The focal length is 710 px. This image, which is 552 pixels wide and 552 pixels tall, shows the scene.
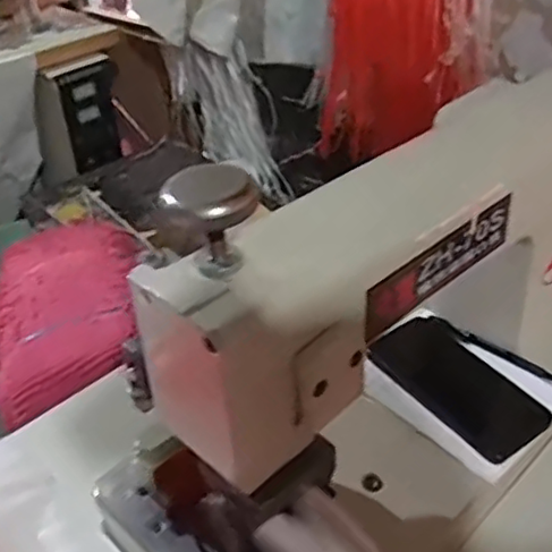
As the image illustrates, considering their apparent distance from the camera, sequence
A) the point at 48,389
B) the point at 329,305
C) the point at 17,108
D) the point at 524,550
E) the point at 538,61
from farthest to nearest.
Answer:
the point at 17,108
the point at 538,61
the point at 48,389
the point at 524,550
the point at 329,305

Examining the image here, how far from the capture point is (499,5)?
112.6 centimetres

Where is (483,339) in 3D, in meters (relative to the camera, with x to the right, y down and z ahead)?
(0.199, 0.061, 0.672)

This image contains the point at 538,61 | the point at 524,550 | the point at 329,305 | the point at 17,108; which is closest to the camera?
the point at 329,305

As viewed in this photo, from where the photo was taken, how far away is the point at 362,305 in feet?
1.401

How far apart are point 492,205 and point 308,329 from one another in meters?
0.186

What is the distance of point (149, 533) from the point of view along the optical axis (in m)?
0.546

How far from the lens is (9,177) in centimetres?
169.2

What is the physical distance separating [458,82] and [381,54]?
131 mm

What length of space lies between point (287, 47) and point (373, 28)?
1.345 ft

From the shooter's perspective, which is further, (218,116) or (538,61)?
(218,116)

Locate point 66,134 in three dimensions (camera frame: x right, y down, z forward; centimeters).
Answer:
(-49.1, -33.2, 167.3)

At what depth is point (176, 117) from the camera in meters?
1.833

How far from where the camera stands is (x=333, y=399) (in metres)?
0.432

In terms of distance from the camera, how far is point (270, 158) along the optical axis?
1623 millimetres

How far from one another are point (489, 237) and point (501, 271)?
116 millimetres

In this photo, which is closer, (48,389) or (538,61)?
(48,389)

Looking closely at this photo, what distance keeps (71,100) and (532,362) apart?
1.314 metres

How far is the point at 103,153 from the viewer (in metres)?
1.731

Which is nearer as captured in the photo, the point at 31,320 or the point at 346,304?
the point at 346,304

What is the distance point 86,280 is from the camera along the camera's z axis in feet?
3.776

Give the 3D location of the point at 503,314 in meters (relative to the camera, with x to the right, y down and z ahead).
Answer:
(0.210, 0.036, 0.644)

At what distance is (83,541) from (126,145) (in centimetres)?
145.1
